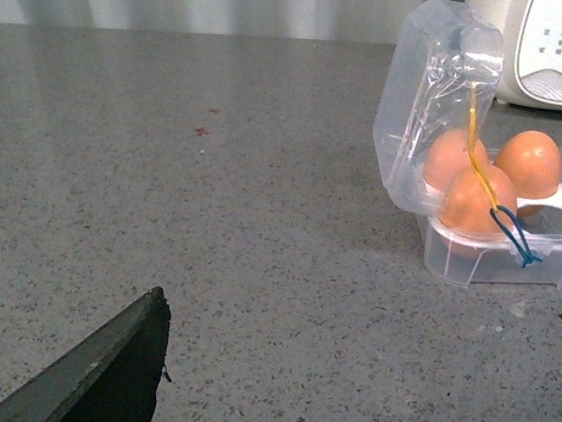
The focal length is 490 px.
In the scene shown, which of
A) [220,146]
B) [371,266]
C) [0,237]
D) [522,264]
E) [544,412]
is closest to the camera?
[544,412]

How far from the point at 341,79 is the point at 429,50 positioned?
1.244 ft

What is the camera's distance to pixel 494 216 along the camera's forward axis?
236 mm

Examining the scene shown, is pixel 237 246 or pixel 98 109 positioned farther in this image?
pixel 98 109

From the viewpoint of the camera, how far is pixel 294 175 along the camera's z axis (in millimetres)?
372

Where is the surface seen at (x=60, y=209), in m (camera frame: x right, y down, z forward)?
(-0.145, -0.001, 0.334)

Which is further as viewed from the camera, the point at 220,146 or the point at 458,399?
the point at 220,146

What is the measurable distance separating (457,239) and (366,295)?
0.184 feet

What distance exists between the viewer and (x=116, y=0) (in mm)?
728

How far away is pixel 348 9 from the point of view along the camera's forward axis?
694mm

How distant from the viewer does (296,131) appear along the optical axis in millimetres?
442

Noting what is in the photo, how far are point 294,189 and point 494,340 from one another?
6.90 inches

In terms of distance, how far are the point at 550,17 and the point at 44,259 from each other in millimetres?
444

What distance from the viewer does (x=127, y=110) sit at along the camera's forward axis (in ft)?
1.575

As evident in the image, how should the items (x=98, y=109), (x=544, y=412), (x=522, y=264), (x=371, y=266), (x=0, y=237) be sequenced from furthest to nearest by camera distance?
(x=98, y=109)
(x=0, y=237)
(x=371, y=266)
(x=522, y=264)
(x=544, y=412)

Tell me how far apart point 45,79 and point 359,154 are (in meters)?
0.370

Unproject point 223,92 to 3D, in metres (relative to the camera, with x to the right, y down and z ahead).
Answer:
(-0.061, -0.128, 0.528)

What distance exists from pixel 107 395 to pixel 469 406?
16.9 centimetres

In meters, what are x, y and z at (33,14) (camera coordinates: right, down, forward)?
(-0.370, -0.296, 0.755)

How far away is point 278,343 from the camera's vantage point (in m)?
0.230

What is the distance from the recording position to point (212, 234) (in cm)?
30.7

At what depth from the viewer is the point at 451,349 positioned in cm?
22.4

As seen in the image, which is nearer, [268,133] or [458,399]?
[458,399]
